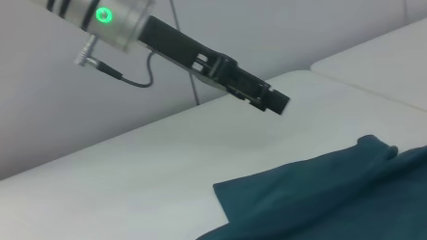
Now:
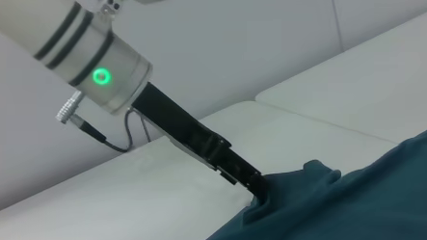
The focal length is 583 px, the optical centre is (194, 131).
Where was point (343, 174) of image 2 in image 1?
[400, 152]
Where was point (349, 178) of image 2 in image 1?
[407, 156]
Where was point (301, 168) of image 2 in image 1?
[355, 143]
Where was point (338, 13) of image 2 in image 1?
out of view
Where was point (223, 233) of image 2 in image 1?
[269, 202]
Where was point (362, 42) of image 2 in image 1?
out of view
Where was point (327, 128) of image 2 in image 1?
[385, 103]
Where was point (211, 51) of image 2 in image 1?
[268, 16]
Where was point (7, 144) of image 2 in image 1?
[58, 98]
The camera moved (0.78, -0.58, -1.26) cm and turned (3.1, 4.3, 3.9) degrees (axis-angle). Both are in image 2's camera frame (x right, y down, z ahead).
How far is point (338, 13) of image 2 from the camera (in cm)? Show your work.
Same point in image 1: out of view, so can't triangulate
Estimated depth ≈ 100.2 cm
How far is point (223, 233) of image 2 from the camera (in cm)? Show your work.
Same point in image 1: (269, 202)
Lens distortion: small
Without the rotation = (269, 202) rotated by (-3.1, -4.3, -3.9) degrees = (231, 230)
Disparity in x = 231 − 223 = 8 px, too small to triangulate
Estimated depth ≈ 57.8 cm
